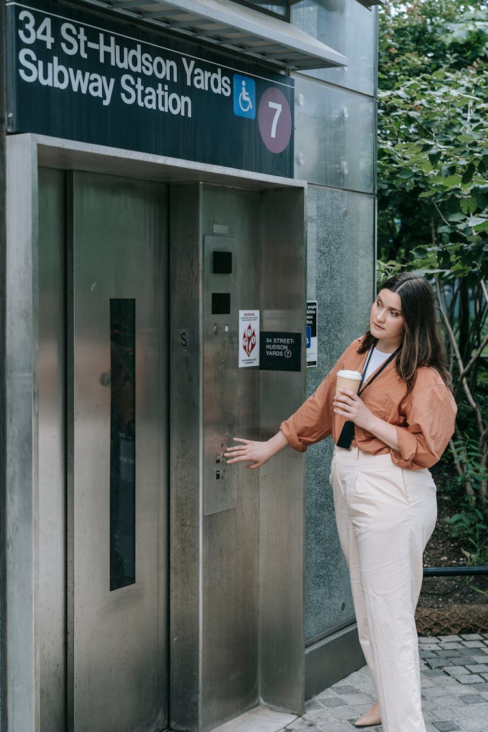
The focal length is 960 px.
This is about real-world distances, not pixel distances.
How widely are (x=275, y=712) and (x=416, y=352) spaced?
1.96m

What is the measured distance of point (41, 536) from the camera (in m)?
3.67

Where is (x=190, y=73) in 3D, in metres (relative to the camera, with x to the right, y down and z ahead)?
(-0.21, -1.16, 3.78)

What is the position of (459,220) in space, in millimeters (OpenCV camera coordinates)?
(1377, -930, 6113)

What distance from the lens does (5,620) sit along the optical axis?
3.06m

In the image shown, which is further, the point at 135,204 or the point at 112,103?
the point at 135,204

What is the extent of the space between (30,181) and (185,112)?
3.32 ft

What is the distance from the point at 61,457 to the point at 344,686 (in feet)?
7.01

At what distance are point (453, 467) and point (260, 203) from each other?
4442 millimetres

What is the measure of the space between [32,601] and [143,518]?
1.19m

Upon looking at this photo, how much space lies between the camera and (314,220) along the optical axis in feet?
15.6

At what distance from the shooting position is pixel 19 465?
119 inches

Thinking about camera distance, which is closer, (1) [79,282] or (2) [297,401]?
(1) [79,282]

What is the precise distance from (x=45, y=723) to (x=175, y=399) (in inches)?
56.2

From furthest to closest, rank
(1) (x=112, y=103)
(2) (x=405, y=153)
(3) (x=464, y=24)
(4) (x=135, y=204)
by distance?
(3) (x=464, y=24) → (2) (x=405, y=153) → (4) (x=135, y=204) → (1) (x=112, y=103)

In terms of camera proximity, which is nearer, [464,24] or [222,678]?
[222,678]

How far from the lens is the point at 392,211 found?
7684 millimetres

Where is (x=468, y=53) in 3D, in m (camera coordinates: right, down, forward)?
(2.09, -2.91, 8.91)

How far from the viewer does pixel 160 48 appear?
359 cm

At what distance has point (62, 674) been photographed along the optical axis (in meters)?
3.80

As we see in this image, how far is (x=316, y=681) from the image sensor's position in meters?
4.79

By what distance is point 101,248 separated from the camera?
152 inches

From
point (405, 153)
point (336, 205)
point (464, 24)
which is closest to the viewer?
point (336, 205)
